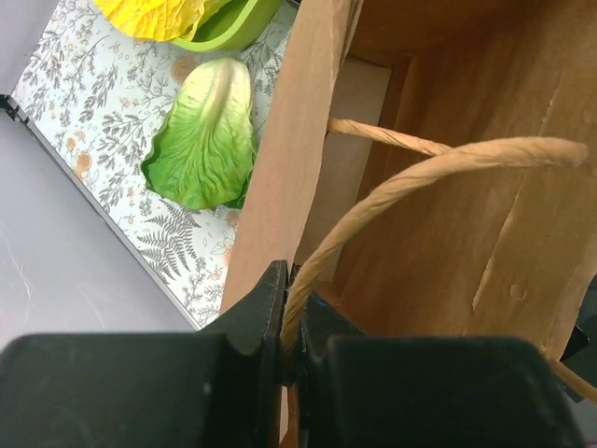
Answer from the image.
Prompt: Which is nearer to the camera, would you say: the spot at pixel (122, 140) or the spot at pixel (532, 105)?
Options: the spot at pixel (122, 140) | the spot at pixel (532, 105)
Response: the spot at pixel (532, 105)

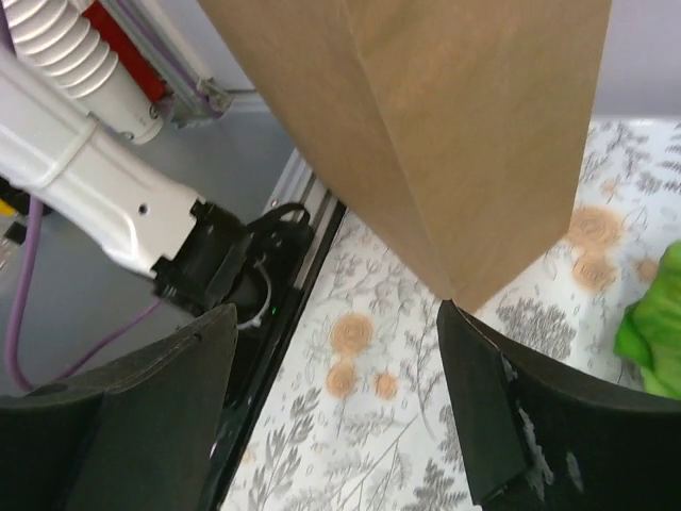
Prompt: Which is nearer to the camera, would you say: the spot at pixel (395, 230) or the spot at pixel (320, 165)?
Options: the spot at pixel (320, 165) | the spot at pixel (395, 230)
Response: the spot at pixel (395, 230)

